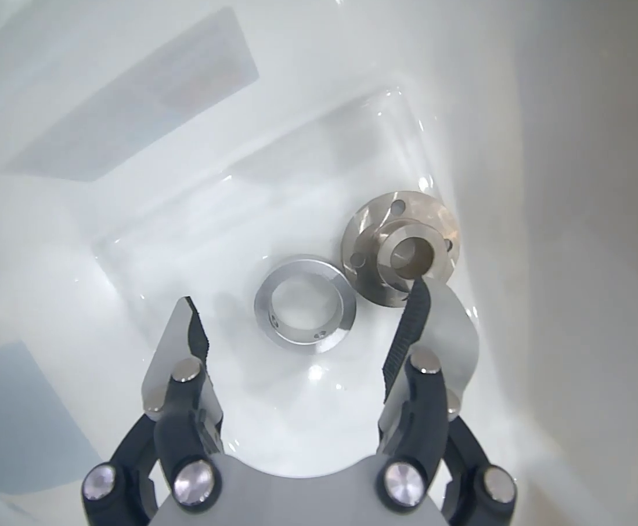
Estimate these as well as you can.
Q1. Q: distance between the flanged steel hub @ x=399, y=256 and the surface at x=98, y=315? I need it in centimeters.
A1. 17.5 cm

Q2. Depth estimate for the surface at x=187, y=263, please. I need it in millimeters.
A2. 151 mm

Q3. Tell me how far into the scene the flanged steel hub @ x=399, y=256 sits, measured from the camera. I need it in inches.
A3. 5.8 in

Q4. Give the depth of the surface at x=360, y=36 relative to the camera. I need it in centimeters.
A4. 12.6 cm

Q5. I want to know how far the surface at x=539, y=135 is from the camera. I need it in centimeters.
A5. 13.7 cm

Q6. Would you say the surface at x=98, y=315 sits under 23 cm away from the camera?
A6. Yes

